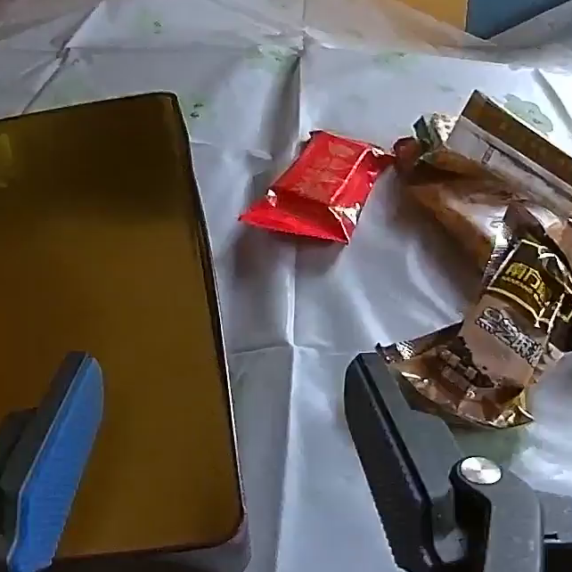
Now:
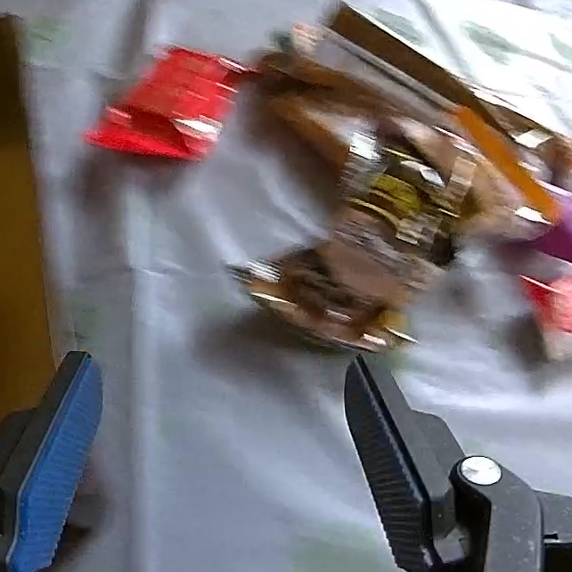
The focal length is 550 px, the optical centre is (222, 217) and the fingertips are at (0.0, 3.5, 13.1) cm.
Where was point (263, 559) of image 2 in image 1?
out of view
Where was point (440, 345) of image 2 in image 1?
[560, 425]
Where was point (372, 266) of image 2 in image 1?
[502, 348]
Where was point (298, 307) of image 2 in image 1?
[435, 385]
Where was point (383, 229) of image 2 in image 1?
[515, 315]
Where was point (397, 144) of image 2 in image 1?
[530, 234]
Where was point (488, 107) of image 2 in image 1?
out of view
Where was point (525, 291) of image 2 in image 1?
out of view
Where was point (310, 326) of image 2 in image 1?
[445, 403]
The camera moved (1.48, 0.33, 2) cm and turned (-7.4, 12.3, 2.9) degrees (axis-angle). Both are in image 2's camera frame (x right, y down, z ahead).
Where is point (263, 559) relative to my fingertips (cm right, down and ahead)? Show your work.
Same point in image 1: out of view, so can't triangulate
Estimated depth ≈ 16.4 cm
Right of the camera ≈ 1.4 cm
Down from the camera ≈ 11.9 cm
Offset = (right, down, depth) − fingertips = (1.4, 11.9, 16.4) − (0.0, 3.5, 13.1) = (1.4, 8.4, 3.3) cm
Between the fingers? no
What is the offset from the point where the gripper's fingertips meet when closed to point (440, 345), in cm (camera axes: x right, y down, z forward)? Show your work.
Same point in image 1: (560, 425)
Lens distortion: too large to triangulate
Estimated depth ≈ 23.0 cm
Right of the camera ≈ 9.9 cm
Down from the camera ≈ 5.8 cm
Offset = (right, down, depth) − fingertips = (9.9, 5.8, 23.0) − (0.0, 3.5, 13.1) = (9.9, 2.3, 9.9) cm
Between the fingers? no
